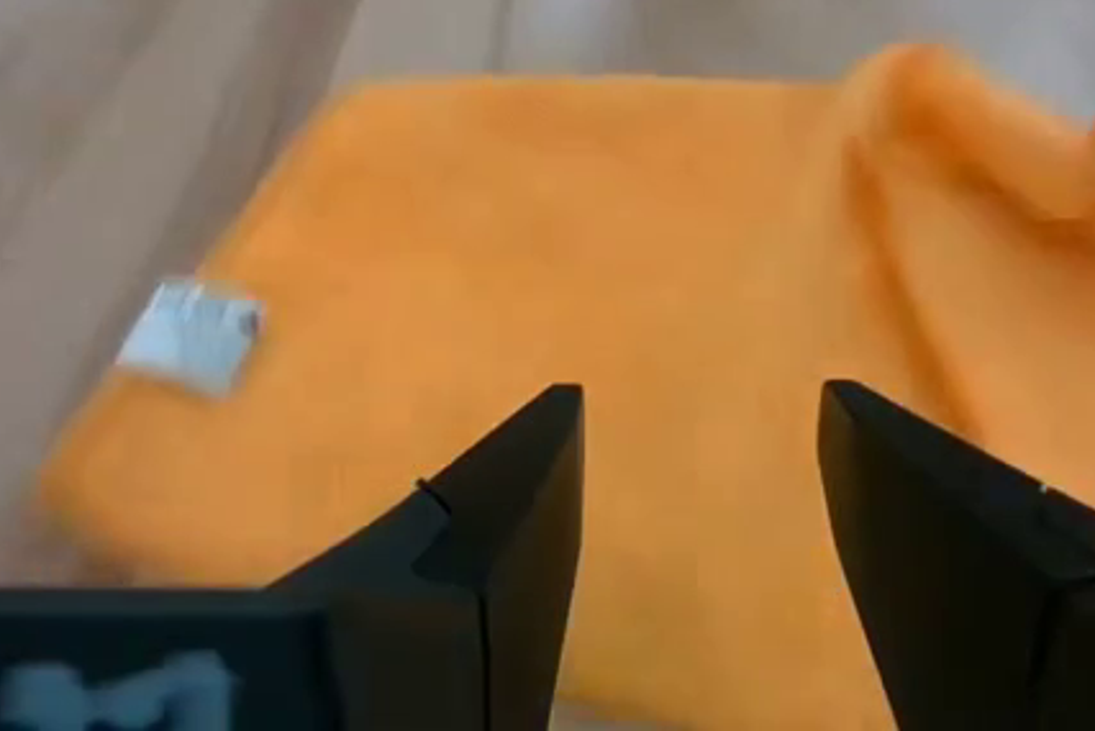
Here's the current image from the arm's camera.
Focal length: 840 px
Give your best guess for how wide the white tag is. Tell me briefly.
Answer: Close to 2.2 cm.
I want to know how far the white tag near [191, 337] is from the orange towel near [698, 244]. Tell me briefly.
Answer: About 12.2 cm, straight-line.
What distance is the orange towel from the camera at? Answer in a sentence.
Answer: The depth is 22.1 cm.
